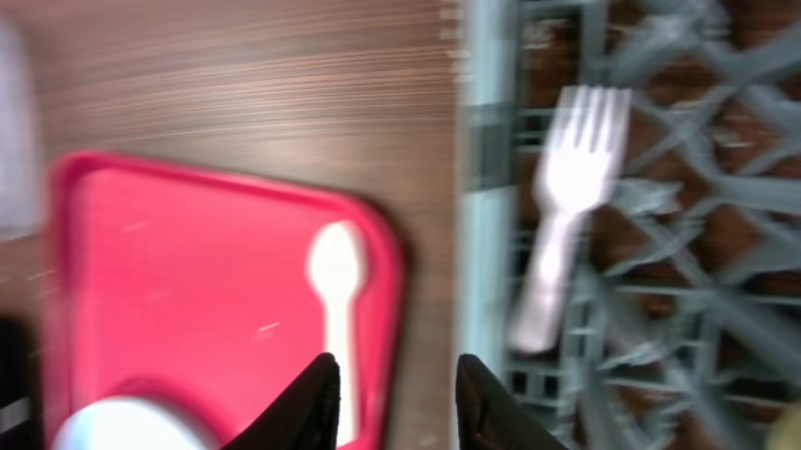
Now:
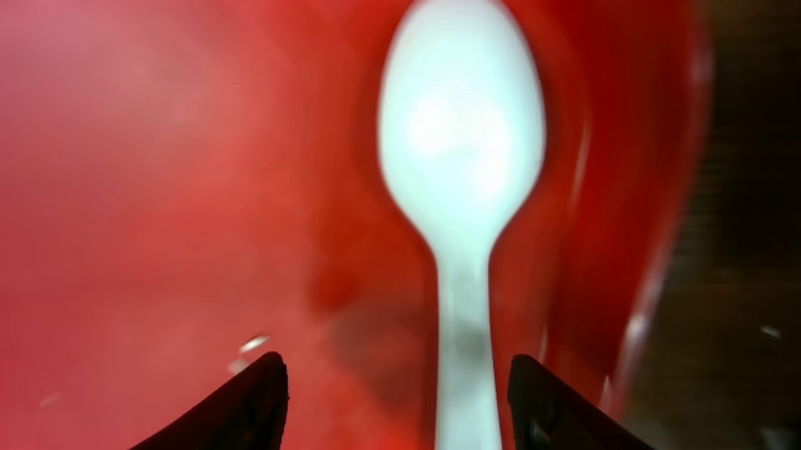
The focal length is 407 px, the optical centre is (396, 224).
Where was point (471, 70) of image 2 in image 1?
[342, 243]
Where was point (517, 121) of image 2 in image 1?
[355, 261]
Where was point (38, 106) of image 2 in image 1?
[218, 229]
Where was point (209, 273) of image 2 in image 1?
[257, 294]
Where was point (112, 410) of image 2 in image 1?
[211, 344]
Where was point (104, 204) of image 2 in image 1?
[229, 264]
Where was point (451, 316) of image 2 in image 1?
[334, 327]
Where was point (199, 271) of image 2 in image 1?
[254, 293]
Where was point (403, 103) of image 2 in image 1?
[322, 249]
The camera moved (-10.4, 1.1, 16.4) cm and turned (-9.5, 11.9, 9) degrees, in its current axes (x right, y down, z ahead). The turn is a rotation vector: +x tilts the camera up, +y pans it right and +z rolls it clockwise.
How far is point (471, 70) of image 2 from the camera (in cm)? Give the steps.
Match in image 1: (342, 243)
Lens distortion: small
Corrected for the turn = (342, 243) rotated by (9.5, -11.9, -9) degrees = (250, 190)
Parallax in x = 250 - 471 = -221 px
Pixels from centre = 250 - 396 = -146 px
Depth = (focal length * move right - pixels from centre * move ahead) / parallax = (407 * (-10.4) - (-146) * 16.4) / (-221) = (-4232.8 - (-2394.4)) / (-221) = -1838.4 / (-221) = 8.3 cm
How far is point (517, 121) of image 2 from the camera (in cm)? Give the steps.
Match in image 1: (355, 261)
Lens distortion: small
Corrected for the turn = (355, 261) rotated by (9.5, -11.9, -9) degrees = (268, 207)
Parallax in x = 268 - 517 = -249 px
Pixels from centre = 268 - 396 = -128 px
Depth = (focal length * move right - pixels from centre * move ahead) / parallax = (407 * (-10.4) - (-128) * 16.4) / (-249) = (-4232.8 - (-2099.2)) / (-249) = -2133.6 / (-249) = 8.6 cm
